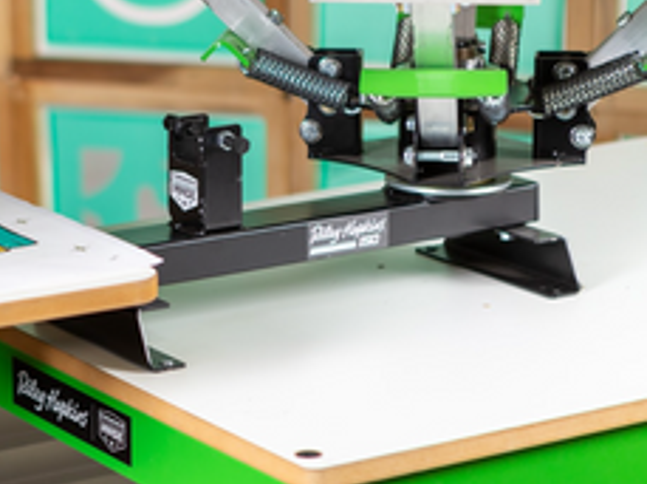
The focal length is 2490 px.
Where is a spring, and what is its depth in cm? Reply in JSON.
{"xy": [300, 80], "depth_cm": 281.0}
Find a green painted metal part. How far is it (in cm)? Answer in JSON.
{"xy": [159, 459], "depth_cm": 256.1}
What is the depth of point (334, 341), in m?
2.716
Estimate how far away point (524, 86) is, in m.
2.875
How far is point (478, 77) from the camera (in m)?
2.732
